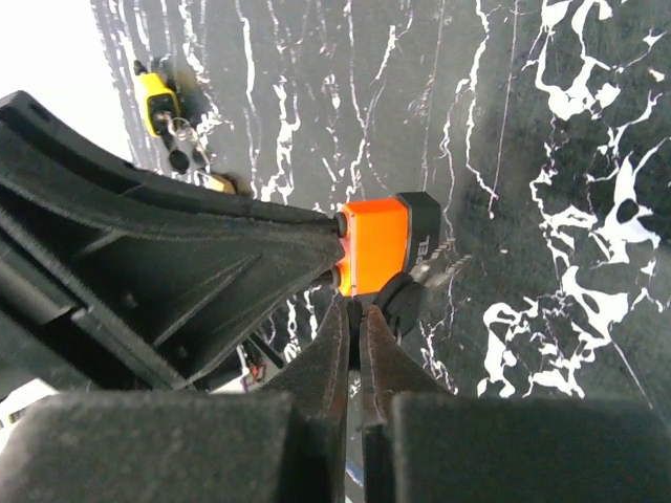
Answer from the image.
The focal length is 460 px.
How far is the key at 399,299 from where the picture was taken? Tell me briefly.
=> Depth: 8.0 inches.
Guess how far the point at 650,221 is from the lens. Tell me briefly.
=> Approximately 6.0 inches.
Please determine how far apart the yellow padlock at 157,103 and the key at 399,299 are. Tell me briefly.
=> Best guess: 13.1 inches.
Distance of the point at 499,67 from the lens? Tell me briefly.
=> It's about 6.9 inches away.
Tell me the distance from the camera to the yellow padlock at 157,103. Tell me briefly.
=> About 16.7 inches.
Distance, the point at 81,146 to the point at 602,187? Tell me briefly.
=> About 7.2 inches.
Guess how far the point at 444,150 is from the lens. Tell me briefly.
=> The camera is 8.4 inches from the point at 444,150.
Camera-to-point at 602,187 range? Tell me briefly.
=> I'd estimate 6.3 inches.
